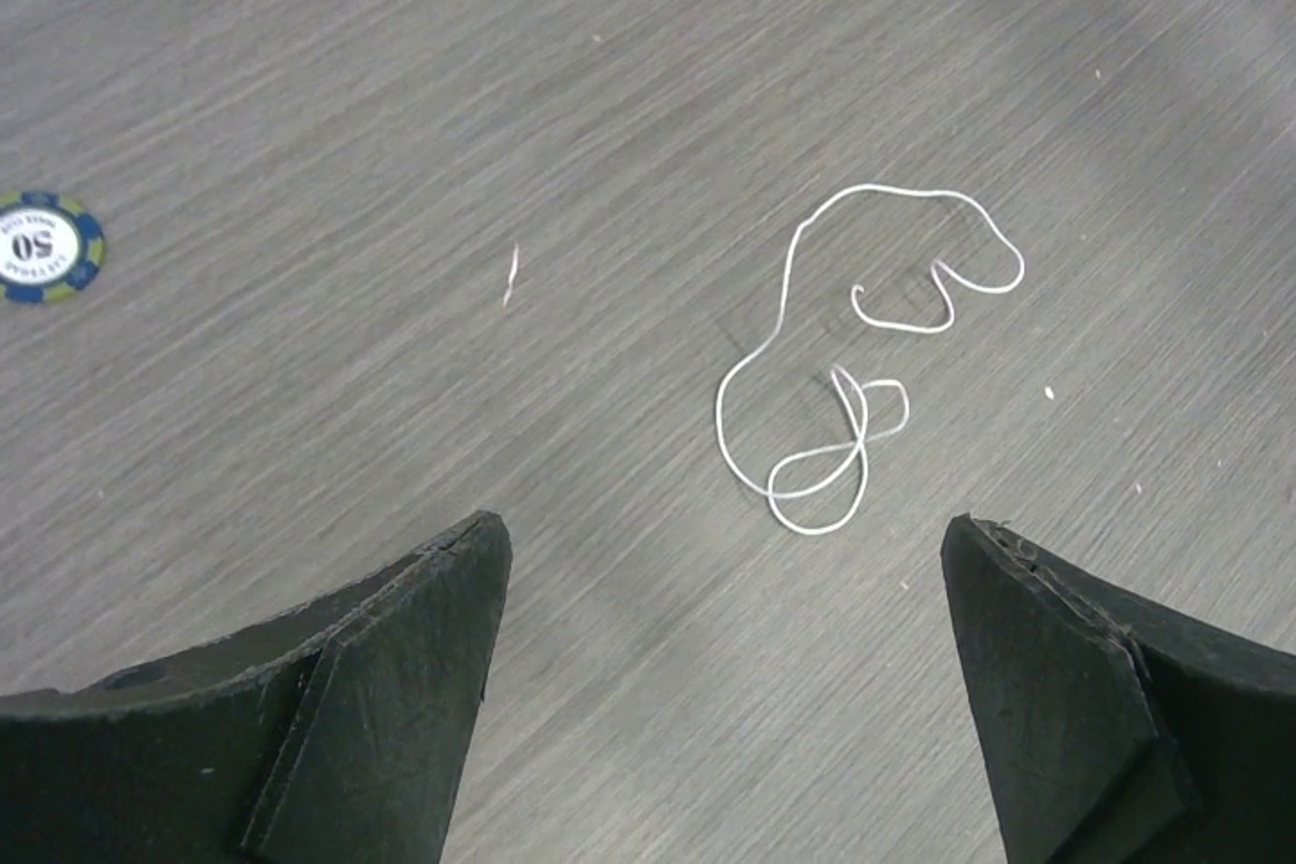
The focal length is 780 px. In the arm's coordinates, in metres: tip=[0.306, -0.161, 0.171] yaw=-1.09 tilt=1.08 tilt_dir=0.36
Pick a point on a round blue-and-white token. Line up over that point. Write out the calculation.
Round blue-and-white token: at (45, 247)
Where the gripper would land: (649, 559)
Offset right in the image ≈ -0.213 m
Offset up in the image ≈ 0.104 m
Image right, in the arm's axes = (cos(yaw), sin(yaw)) = (cos(-1.09), sin(-1.09)) = (0.462, -0.887)
Image up, in the arm's axes = (-sin(yaw), cos(yaw)) = (0.887, 0.462)
Move = offset right * image right + offset up * image up = -0.213 * (0.462, -0.887) + 0.104 * (0.887, 0.462) = (-0.006, 0.237) m
Goal = tip + move = (0.306, -0.161) + (-0.006, 0.237) = (0.300, 0.076) m
Distance to move = sqrt((-0.006)^2 + 0.237^2) = 0.237 m
Lined up already (within 0.02 m)? 0.237 >= 0.02, so no
